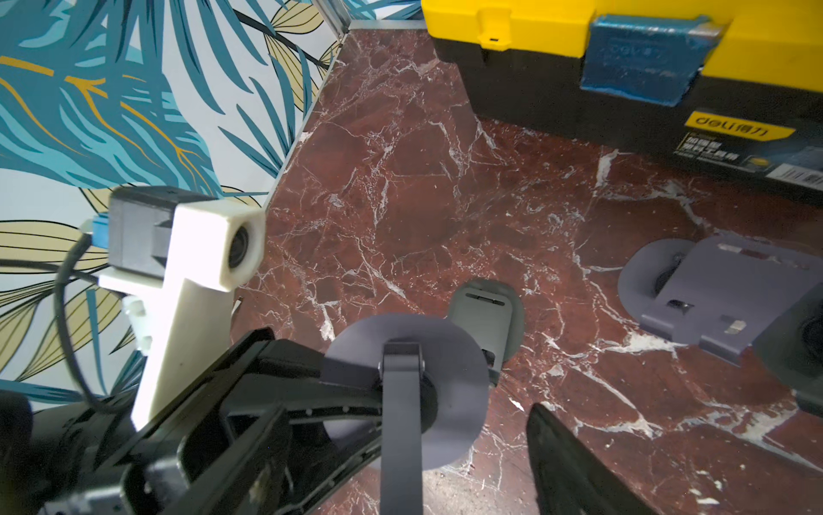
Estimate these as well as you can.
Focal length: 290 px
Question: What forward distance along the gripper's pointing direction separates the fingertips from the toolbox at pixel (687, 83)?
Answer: around 15.1 centimetres

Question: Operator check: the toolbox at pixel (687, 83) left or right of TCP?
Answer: right

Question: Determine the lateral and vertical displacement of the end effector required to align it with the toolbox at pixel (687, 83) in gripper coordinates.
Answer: right 18.1 centimetres; up 9.6 centimetres

